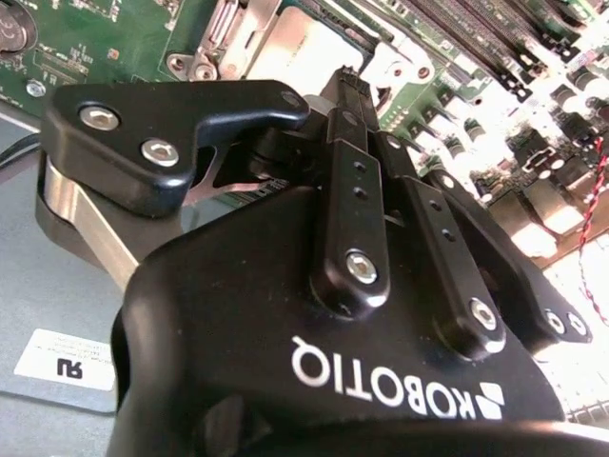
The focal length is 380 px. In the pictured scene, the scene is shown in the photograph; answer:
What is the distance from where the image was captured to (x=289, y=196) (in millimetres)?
96

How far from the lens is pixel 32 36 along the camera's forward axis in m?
0.145

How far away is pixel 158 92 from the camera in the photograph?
0.323 ft

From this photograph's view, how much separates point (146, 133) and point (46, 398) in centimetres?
10.7

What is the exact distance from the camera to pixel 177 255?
0.228ft

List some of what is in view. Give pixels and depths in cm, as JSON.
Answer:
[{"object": "pale cpu", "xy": [300, 48], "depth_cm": 14.8}]

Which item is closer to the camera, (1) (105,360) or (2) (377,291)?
(2) (377,291)

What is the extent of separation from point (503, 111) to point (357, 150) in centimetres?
10.7

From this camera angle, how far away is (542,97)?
0.563 feet

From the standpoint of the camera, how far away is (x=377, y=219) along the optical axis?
93 mm

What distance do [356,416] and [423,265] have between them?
0.146 feet

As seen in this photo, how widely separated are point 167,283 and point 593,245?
0.730 feet

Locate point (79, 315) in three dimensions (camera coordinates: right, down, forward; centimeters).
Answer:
(-9.5, 4.0, 15.9)

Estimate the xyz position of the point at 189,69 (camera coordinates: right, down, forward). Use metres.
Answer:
(-0.047, -0.063, 0.154)

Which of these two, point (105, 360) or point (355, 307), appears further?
point (105, 360)

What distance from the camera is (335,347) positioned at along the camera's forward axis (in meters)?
0.070

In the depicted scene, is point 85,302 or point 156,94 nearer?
point 156,94

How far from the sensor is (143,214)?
3.33 inches
